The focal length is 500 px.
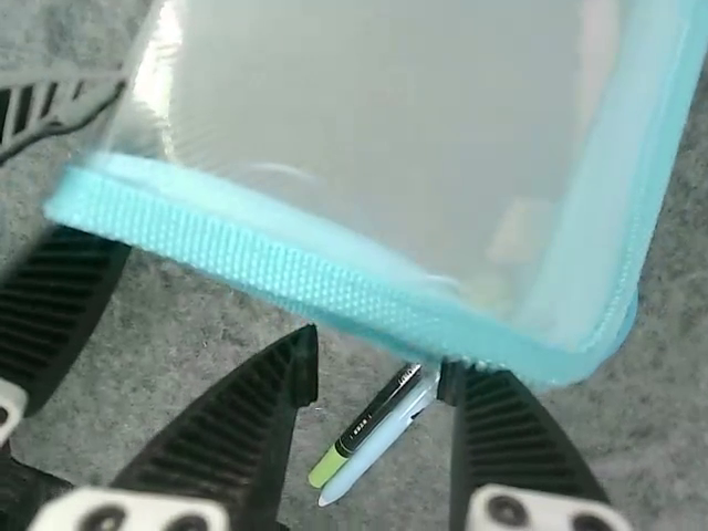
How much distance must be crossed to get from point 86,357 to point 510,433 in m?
0.207

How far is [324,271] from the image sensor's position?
114 mm

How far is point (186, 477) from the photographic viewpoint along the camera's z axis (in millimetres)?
82

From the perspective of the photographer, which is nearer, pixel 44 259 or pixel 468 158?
pixel 44 259

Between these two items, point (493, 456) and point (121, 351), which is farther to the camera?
point (121, 351)

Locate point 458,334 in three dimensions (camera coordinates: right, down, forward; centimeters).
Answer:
(2.2, 1.6, 11.5)

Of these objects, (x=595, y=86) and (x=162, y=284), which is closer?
(x=595, y=86)

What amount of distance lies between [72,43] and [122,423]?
17.0cm

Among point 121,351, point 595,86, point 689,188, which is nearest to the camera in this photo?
point 595,86

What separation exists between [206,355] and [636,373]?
0.201 m

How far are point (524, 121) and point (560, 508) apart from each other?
144 mm

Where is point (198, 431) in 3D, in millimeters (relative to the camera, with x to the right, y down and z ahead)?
(-30, 30, 91)

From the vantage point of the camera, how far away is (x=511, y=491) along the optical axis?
0.255 ft

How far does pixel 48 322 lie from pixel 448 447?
0.631 ft

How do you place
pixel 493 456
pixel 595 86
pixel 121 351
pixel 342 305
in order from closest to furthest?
pixel 493 456 → pixel 342 305 → pixel 595 86 → pixel 121 351

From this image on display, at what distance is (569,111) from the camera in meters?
0.184

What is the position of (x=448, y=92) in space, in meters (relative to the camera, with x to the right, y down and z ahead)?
(0.031, -0.063, 0.183)

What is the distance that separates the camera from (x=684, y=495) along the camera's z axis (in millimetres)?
262

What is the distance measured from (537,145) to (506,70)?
2.9 centimetres

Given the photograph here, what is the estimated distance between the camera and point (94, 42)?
0.181 m

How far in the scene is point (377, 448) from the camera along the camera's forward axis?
23.9cm

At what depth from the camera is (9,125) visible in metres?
0.111

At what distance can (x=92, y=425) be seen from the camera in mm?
245
